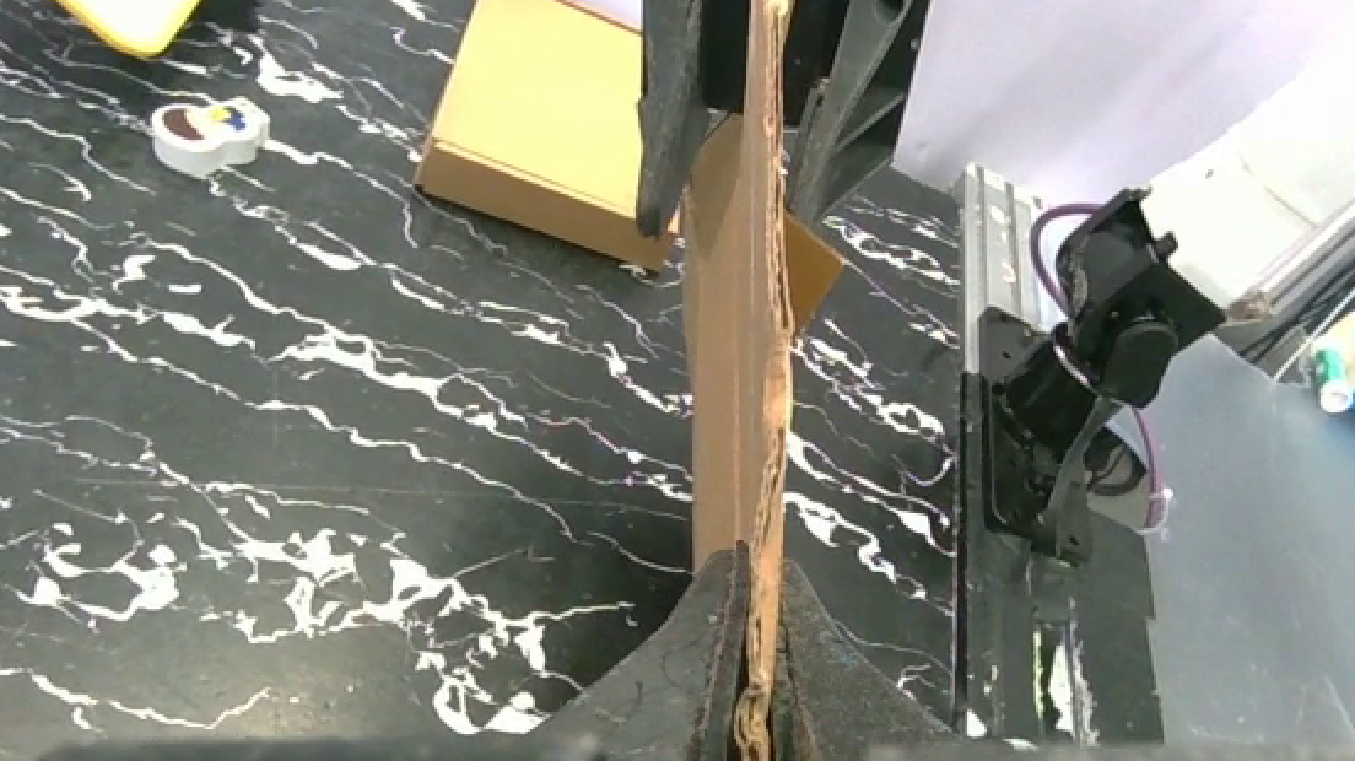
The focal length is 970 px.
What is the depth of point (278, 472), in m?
0.365
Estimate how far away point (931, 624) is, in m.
0.467
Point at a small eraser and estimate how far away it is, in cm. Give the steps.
Pixel: (200, 141)
Endpoints: (156, 142), (268, 133)
Span in pixels = sqrt((268 - 156)**2 + (142 - 133)**2) = 112 px
Actual span ~ 4.9 cm
Depth = focal length * actual span / span in pixels = 970 * 4.9 / 112 = 42.4 cm
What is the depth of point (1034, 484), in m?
0.559
